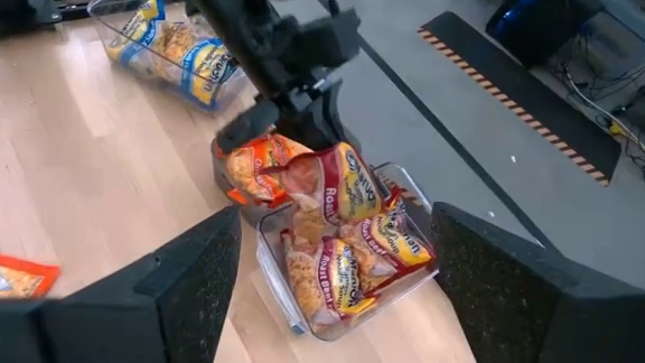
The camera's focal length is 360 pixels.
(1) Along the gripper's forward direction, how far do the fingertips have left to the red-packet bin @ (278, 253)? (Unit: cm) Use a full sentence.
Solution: Along the gripper's pointing direction, the red-packet bin @ (278, 253) lies ahead of the fingertips by 28.8 centimeters.
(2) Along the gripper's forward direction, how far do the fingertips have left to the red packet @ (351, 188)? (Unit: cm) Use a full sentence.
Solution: Along the gripper's pointing direction, the red packet @ (351, 188) lies ahead of the fingertips by 22.7 centimeters.
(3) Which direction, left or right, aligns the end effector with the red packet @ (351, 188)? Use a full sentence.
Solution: The red packet @ (351, 188) lies to the gripper's right.
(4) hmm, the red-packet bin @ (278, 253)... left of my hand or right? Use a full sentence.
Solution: To center on the red-packet bin @ (278, 253), the arm must translate left.
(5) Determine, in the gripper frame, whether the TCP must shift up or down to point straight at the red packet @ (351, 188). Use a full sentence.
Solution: For pointing at the red packet @ (351, 188), the required vertical shift in gripper coordinates is down.
